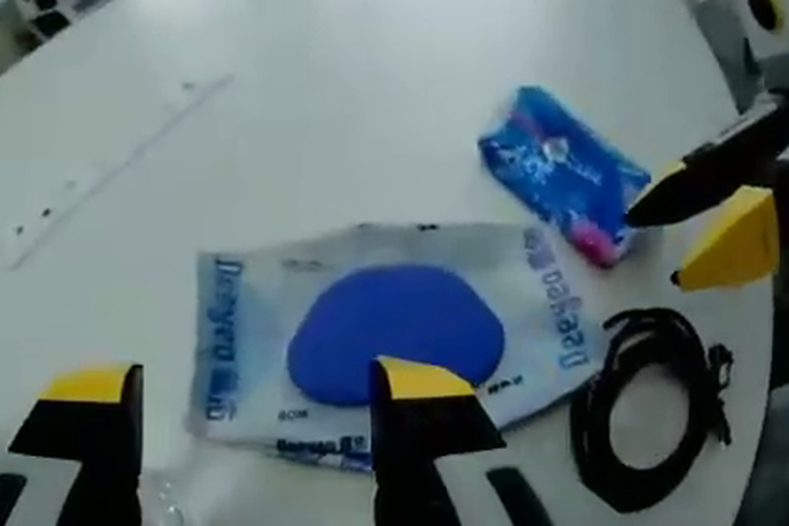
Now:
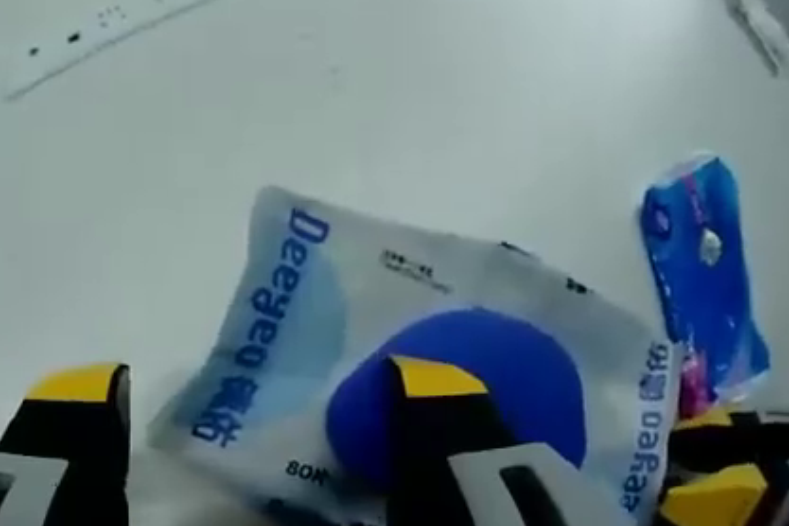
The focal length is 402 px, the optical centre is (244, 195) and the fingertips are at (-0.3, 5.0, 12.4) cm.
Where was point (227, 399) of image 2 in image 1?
[221, 386]
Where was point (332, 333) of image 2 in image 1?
[270, 323]
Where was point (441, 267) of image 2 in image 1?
[324, 256]
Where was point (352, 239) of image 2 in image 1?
[258, 264]
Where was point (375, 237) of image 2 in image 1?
[273, 257]
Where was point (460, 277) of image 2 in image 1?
[340, 256]
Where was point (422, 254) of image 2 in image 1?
[308, 254]
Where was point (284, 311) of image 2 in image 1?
[232, 319]
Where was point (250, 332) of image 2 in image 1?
[215, 336]
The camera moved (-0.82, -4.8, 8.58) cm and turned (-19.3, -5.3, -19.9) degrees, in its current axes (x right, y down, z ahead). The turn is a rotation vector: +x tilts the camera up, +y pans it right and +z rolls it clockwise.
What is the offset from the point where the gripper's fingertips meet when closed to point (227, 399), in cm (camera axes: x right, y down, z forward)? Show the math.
Match in image 1: (221, 386)
Lens distortion: noticeable, but triangulation still works here
Corrected for the turn = (221, 386) rotated by (19.3, 5.3, 19.9) degrees = (223, 229)
Disparity in y = 229 − 399 = -170 px
Pixels from centre = 229 − 195 = 34 px
Depth = (focal length × move down − pixels from centre × move ahead) ÷ disparity = (402 × (-4.8) − 34 × 8.58) ÷ (-170) = (-1929.6 − 291.72) ÷ (-170) = -2221.32 ÷ (-170) = 13.1 cm
Right of the camera ≈ -0.6 cm
Down from the camera ≈ 7.3 cm
From the fingertips = (right, down, depth) − fingertips = (-0.6, 7.3, 13.1) − (-0.3, 5.0, 12.4) = (-0.3, 2.3, 0.7) cm
Would the fingertips close on that exact spot? no
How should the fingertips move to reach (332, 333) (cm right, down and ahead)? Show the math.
Match in image 1: (270, 323)
Lens distortion: small
Corrected for the turn = (270, 323) rotated by (19.3, 5.3, 19.9) degrees = (285, 194)
Disparity in y = 194 − 333 = -139 px
Pixels from centre = 194 − 195 = -1 px
Depth = (focal length × move down − pixels from centre × move ahead) ÷ disparity = (402 × (-4.8) − (-1) × 8.58) ÷ (-139) = (-1929.6 − (-8.58)) ÷ (-139) = -1921.02 ÷ (-139) = 13.8 cm
Right of the camera ≈ 3.2 cm
Down from the camera ≈ 5.0 cm
From the fingertips = (right, down, depth) − fingertips = (3.2, 5.0, 13.8) − (-0.3, 5.0, 12.4) = (3.5, 0.0, 1.4) cm
Would the fingertips close on that exact spot? maybe
